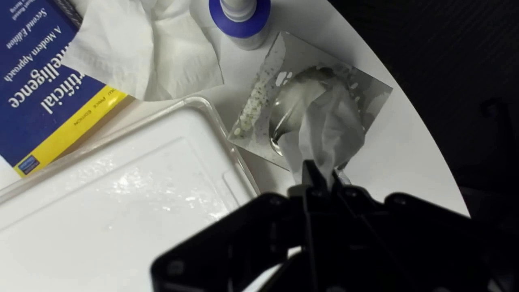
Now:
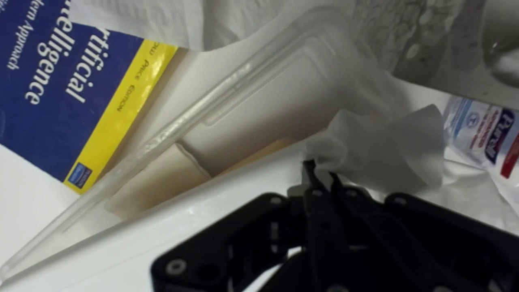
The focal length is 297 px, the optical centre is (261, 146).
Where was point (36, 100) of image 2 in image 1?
[16, 104]
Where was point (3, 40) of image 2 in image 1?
[9, 61]
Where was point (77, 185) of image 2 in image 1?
[24, 171]
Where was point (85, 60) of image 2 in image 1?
[62, 87]
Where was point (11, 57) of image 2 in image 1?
[9, 73]
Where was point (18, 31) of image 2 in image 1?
[21, 59]
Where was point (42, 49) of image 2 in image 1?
[34, 73]
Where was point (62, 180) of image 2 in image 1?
[13, 165]
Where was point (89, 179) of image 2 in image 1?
[35, 169]
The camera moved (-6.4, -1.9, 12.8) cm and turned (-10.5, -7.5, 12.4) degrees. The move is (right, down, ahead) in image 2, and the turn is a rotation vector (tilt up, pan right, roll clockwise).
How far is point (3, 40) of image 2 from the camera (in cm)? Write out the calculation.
In image 1: (9, 61)
Lens distortion: small
With the camera's turn undone = (9, 61) rotated by (10.5, 7.5, -12.4) degrees = (42, 62)
Disparity in x = 42 - 3 = 39 px
Pixels from centre = 42 - 261 = -219 px
Depth = (focal length · move right - pixels from centre · move ahead) / disparity = (297 · (-6.4) - (-219) · 12.8) / 39 = (-1900.8 - (-2803.2)) / 39 = 902.4 / 39 = 23.1 cm
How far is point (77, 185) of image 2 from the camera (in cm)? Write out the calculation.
In image 1: (24, 171)
Lens distortion: small
With the camera's turn undone = (24, 171) rotated by (10.5, 7.5, -12.4) degrees = (88, 159)
Disparity in y = 159 - 185 = -26 px
Pixels from centre = 159 - 146 = 13 px
Depth = (focal length · move down - pixels from centre · move ahead) / disparity = (297 · (-1.9) - 13 · 12.8) / (-26) = (-564.3 - 166.4) / (-26) = -730.7 / (-26) = 28.1 cm
